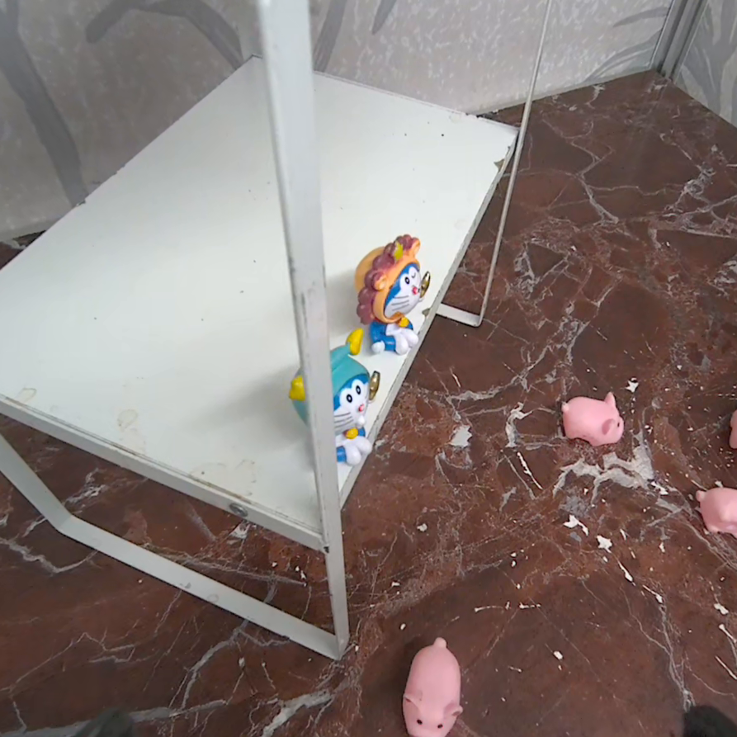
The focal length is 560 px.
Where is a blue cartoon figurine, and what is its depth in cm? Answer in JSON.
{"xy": [388, 281], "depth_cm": 22.2}
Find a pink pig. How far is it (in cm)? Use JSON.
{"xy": [432, 694], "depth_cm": 30.6}
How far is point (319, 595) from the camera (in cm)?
35.7
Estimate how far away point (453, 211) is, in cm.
31.4
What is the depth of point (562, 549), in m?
0.385
